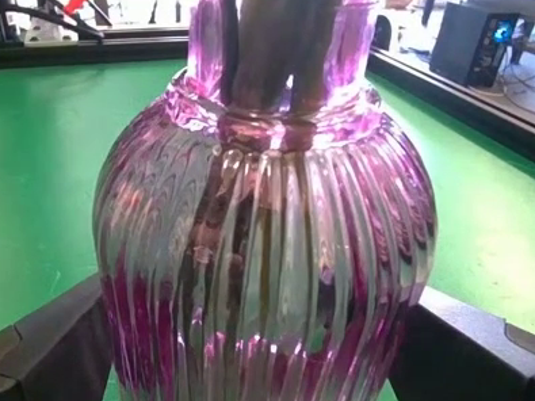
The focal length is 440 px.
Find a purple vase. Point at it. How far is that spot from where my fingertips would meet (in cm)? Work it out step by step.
Where the fingertips would meet: pixel (255, 291), depth ≈ 10.9 cm
Purple vase: pixel (264, 205), depth ≈ 6.5 cm
Ahead = object depth - fingertip depth = 6.5 - 10.9 = -4.4 cm
Right of the fingertips ≈ -0.3 cm
Down from the fingertips ≈ -2.0 cm
Distance = √(ahead² + right² + down²) = √((-4.4)² + (-0.3)² + (-2.0)²) = 4.8 cm
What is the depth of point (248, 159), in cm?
6.6
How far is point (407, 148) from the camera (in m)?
0.076
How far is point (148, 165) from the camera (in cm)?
7.2
